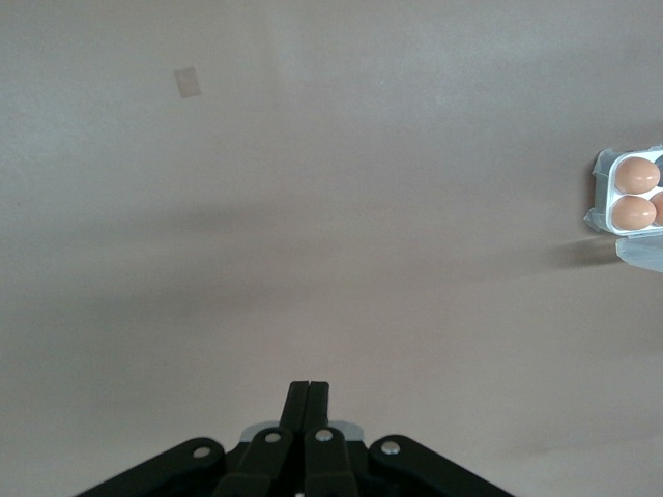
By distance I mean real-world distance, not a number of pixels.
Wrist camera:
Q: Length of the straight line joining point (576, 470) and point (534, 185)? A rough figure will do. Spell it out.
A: forty-six centimetres
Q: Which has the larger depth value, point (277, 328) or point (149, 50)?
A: point (277, 328)
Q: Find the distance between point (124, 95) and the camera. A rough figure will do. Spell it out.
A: forty-four centimetres
